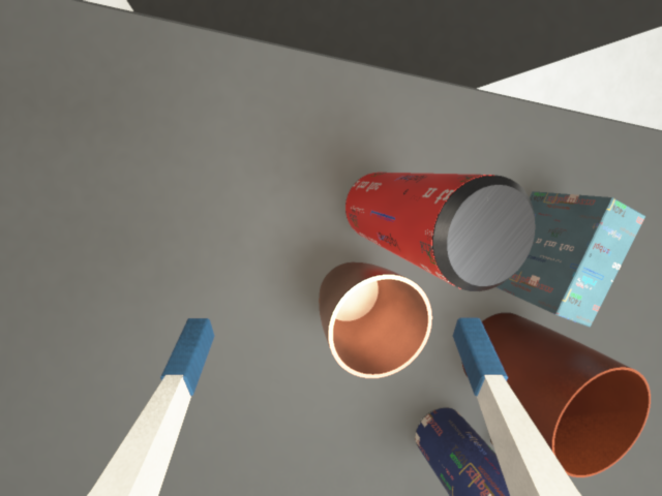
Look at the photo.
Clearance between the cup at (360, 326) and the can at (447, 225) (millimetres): 12 millimeters
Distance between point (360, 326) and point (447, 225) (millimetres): 161 millimeters
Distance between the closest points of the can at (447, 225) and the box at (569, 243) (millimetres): 112 millimeters
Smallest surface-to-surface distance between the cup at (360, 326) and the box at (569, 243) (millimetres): 102 millimeters
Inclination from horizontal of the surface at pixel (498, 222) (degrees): 0°
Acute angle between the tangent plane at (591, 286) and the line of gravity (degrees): 90°
